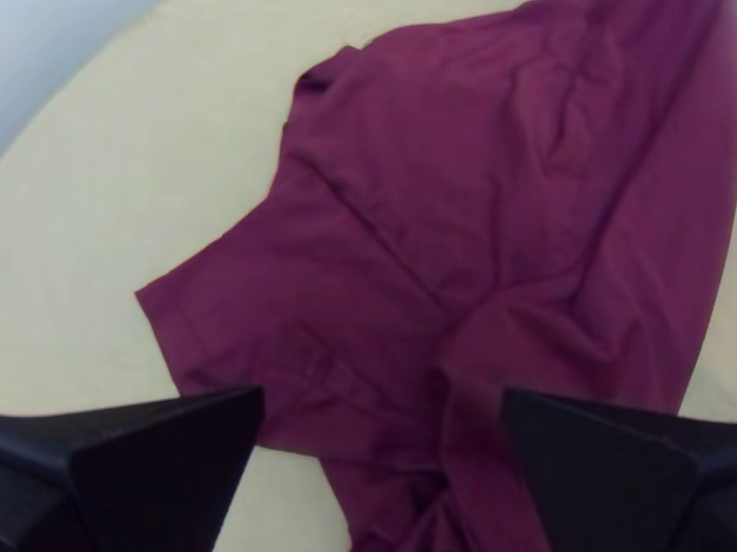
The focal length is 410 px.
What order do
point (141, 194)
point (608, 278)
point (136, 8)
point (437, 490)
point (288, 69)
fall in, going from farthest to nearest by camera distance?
point (136, 8)
point (288, 69)
point (141, 194)
point (608, 278)
point (437, 490)

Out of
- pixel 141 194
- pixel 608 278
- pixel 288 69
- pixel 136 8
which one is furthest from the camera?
pixel 136 8

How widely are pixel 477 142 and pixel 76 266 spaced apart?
1.003 ft

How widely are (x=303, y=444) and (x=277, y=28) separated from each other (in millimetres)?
348

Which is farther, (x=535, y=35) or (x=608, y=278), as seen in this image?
(x=535, y=35)

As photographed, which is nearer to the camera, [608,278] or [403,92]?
[608,278]

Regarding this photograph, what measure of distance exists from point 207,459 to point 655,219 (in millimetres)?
299

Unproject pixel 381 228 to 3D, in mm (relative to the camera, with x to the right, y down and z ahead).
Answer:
(8, -28, 238)

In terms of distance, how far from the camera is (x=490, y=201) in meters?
0.242

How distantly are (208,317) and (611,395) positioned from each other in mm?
238

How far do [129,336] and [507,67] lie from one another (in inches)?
13.40

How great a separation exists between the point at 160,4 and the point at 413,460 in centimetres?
54.4

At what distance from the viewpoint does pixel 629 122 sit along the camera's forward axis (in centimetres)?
25.7

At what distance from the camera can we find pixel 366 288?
0.752 ft

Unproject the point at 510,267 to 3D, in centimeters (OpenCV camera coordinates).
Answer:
(8.4, -0.6, 22.9)

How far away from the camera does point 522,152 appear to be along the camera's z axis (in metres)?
0.244

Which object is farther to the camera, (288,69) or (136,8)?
(136,8)

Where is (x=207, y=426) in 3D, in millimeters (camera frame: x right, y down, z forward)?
(-34, 31, 77)

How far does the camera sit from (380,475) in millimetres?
197

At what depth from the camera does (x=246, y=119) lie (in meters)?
0.284

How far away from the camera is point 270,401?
0.211 metres

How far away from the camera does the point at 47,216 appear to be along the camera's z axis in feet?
0.880

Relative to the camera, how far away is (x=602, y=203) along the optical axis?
23.1cm
